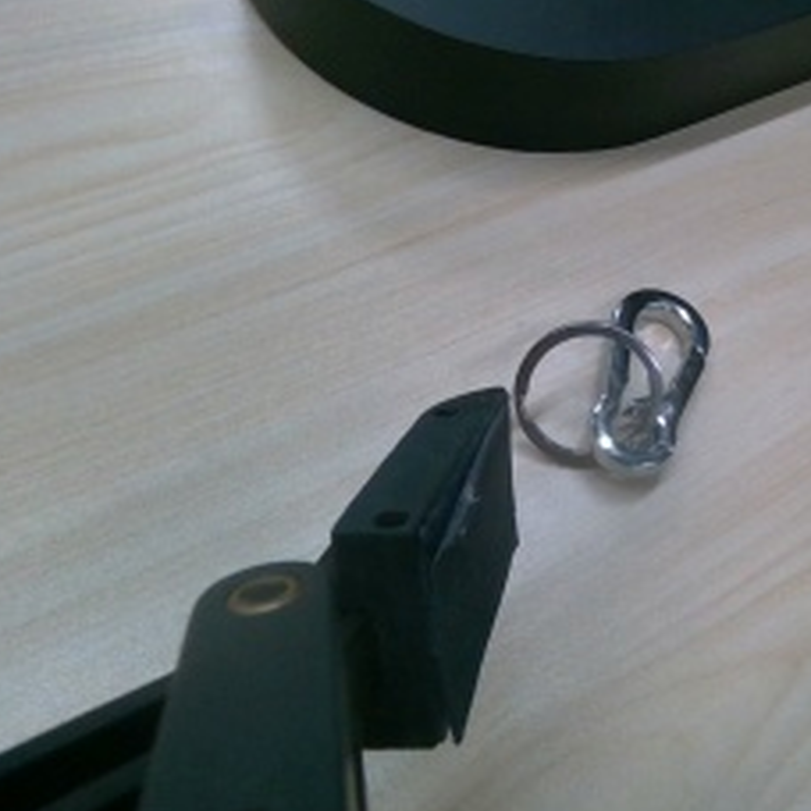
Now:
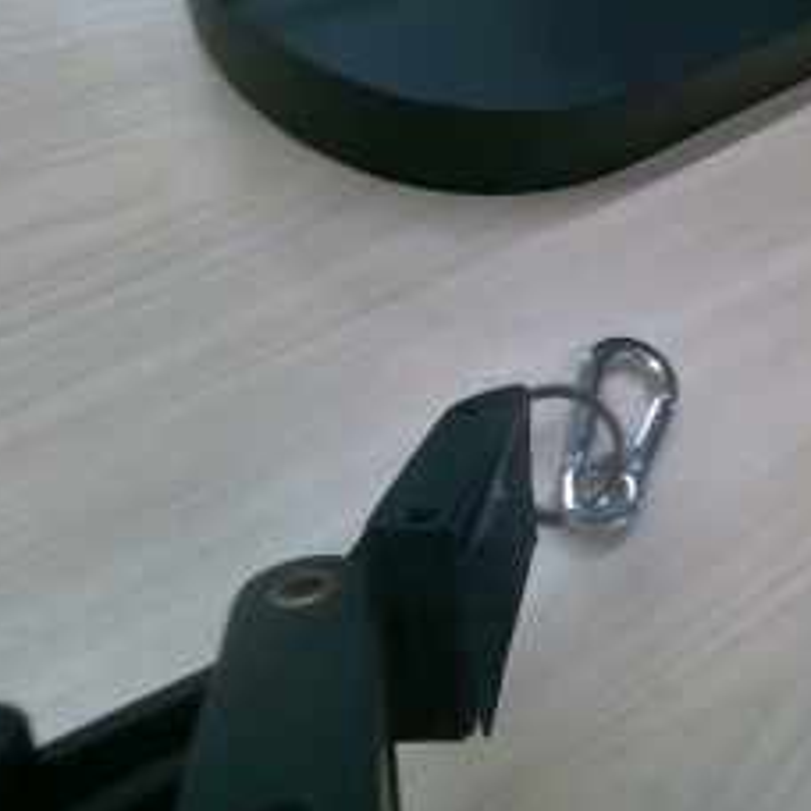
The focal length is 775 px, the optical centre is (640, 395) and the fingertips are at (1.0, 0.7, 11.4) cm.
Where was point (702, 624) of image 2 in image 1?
[733, 575]
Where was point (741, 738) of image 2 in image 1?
[772, 691]
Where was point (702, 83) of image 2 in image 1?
[739, 53]
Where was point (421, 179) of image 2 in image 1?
[456, 130]
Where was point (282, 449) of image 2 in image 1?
[307, 376]
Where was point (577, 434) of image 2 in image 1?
[611, 378]
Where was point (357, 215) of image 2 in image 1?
[392, 160]
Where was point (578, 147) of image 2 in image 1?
[609, 107]
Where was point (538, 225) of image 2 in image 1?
[571, 183]
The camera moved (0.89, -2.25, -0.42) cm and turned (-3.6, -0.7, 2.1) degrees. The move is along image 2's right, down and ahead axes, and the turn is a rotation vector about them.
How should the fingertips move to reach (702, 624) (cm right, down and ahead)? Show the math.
Match in image 1: (733, 575)
Lens distortion: small
With the camera's turn undone = (733, 575) rotated by (3.6, 0.7, -2.1) degrees = (747, 521)
Disparity in y = 521 - 624 = -103 px
Pixels from centre = 521 - 395 = 126 px
Depth = (focal length * move down - pixels from centre * move ahead) / disparity = (775 * (-2.25) - 126 * (-0.42)) / (-103) = (-1743.75 - (-52.92)) / (-103) = -1690.83 / (-103) = 16.4 cm
Right of the camera = (x - centre x) * depth / focal length = (702 - 640) * 16.4 / 775 = 1.3 cm
Down from the camera = (y - centre y) * depth / focal length = (624 - 395) * 16.4 / 775 = 4.8 cm
Offset = (right, down, depth) - fingertips = (1.3, 4.8, 16.4) - (1.0, 0.7, 11.4) = (0.3, 4.1, 5.0) cm
Between the fingers? no
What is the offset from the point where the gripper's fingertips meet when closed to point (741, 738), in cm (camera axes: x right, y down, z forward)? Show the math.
Match in image 1: (772, 691)
Lens distortion: small
With the camera's turn undone = (772, 691) rotated by (3.6, 0.7, -2.1) degrees = (789, 632)
Disparity in y = 632 - 738 = -106 px
Pixels from centre = 632 - 395 = 237 px
Depth = (focal length * move down - pixels from centre * move ahead) / disparity = (775 * (-2.25) - 237 * (-0.42)) / (-106) = (-1743.75 - (-99.54)) / (-106) = -1644.21 / (-106) = 15.5 cm
Right of the camera = (x - centre x) * depth / focal length = (741 - 640) * 15.5 / 775 = 2.0 cm
Down from the camera = (y - centre y) * depth / focal length = (738 - 395) * 15.5 / 775 = 6.9 cm
Offset = (right, down, depth) - fingertips = (2.0, 6.9, 15.5) - (1.0, 0.7, 11.4) = (1.0, 6.2, 4.1) cm
Between the fingers? no
